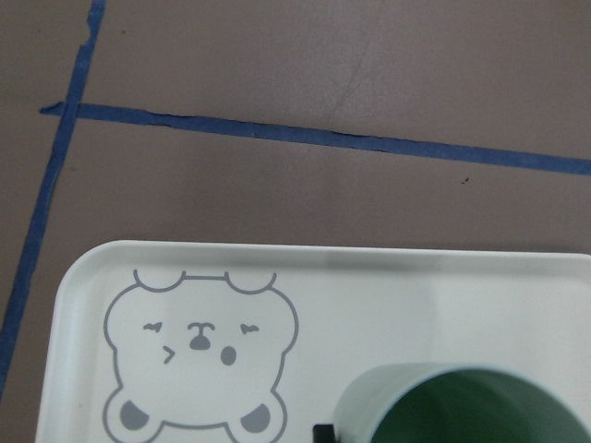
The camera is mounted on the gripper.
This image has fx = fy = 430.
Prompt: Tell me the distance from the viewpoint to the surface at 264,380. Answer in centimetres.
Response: About 22 centimetres

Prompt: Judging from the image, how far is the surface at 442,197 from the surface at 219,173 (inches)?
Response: About 5 inches

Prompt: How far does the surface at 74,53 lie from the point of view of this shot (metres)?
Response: About 0.27 metres

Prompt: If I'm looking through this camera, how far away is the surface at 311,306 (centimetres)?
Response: About 23 centimetres

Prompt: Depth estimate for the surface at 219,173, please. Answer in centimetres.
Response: About 25 centimetres

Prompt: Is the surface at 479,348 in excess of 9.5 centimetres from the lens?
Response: Yes

